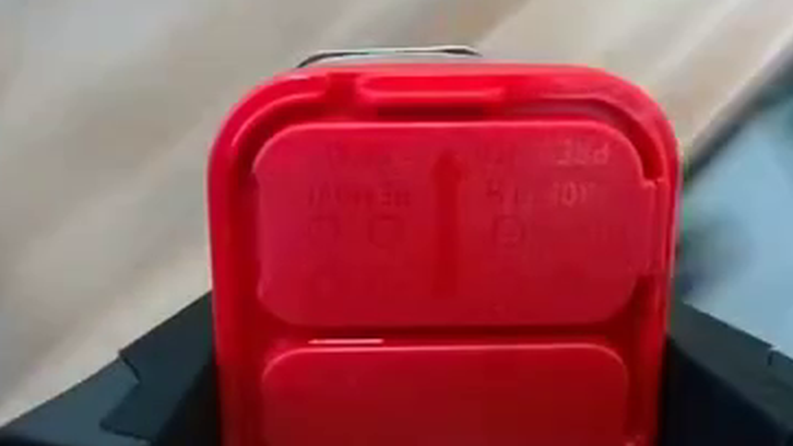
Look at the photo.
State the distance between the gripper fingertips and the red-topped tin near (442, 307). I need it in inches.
Estimated at 1.5 inches.

